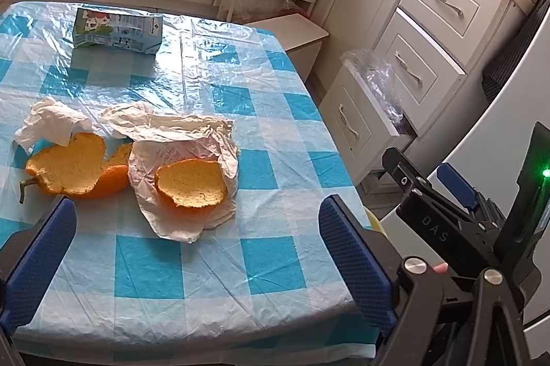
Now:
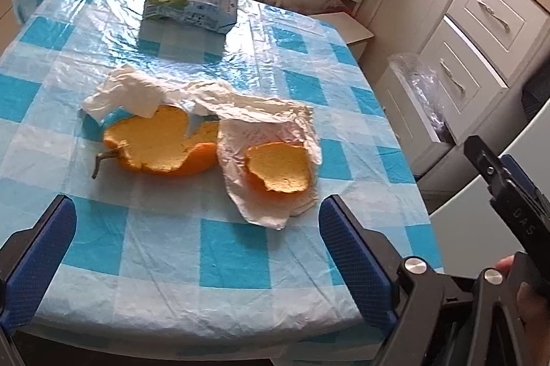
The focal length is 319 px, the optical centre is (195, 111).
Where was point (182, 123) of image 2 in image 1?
[99, 148]
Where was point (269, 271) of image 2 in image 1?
[182, 283]
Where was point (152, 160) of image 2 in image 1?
[71, 184]
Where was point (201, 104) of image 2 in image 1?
[116, 129]
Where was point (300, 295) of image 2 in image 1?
[215, 305]
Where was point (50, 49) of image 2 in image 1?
out of view
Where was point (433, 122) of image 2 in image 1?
[391, 116]
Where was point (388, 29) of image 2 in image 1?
[342, 27]
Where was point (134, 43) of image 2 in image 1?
[64, 72]
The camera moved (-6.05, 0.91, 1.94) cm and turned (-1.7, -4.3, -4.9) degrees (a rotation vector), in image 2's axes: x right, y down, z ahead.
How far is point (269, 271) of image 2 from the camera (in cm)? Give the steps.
In image 1: (182, 283)
Lens distortion: too large to triangulate
Depth ≈ 21.6 cm
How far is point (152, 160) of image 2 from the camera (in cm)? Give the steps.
In image 1: (71, 184)
Lens distortion: too large to triangulate
Depth ≈ 25.0 cm
